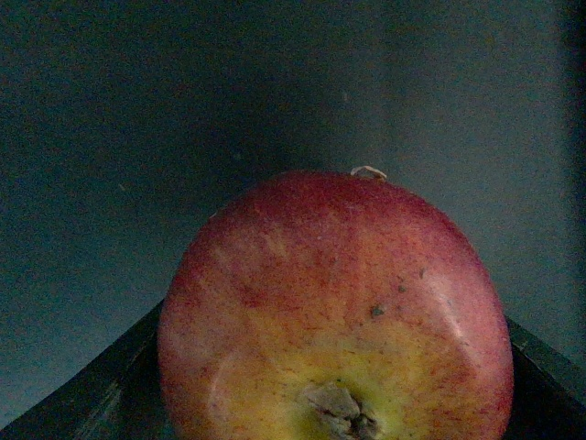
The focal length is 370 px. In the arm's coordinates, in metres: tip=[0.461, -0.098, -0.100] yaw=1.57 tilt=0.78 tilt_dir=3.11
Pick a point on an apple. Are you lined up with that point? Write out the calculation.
Apple: at (334, 312)
Where the gripper would land if it went straight down: (321, 306)
Offset right in the picture ≈ -0.003 m
Offset up in the picture ≈ -0.003 m
Picture right, in the arm's axes = (cos(yaw), sin(yaw)) = (cos(1.57), sin(1.57)) = (0.001, 1.000)
Picture up, in the arm's axes = (-sin(yaw), cos(yaw)) = (-1.000, 0.001)
Move = offset right · picture right + offset up · picture up = -0.003 · (0.001, 1.000) + (-0.003) · (-1.000, 0.001) = (0.003, -0.003) m
Target = tip + move = (0.461, -0.098) + (0.003, -0.003) = (0.464, -0.101) m
Length of the move = √(0.003² + (-0.003)²) = 0.004 m
Lined up (within 0.02 m)? 0.004 < 0.02, so yes
